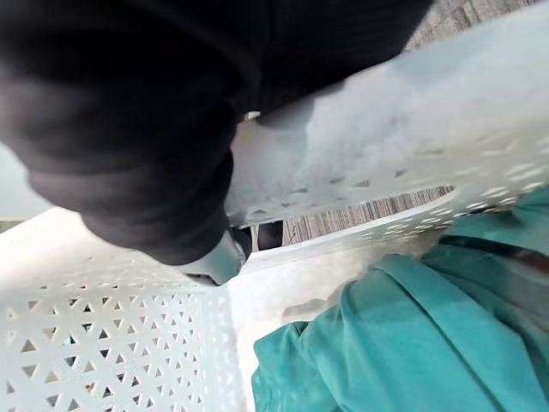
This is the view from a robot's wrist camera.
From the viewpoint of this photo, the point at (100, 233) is 6.2 centimetres away.
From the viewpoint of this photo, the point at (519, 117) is 5.6 centimetres away.
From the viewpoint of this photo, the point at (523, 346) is 11.7 centimetres away.
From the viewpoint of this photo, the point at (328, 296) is 25.4 centimetres away.
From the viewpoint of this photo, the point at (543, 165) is 9.2 centimetres away.
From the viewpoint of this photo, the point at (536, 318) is 12.4 centimetres away.
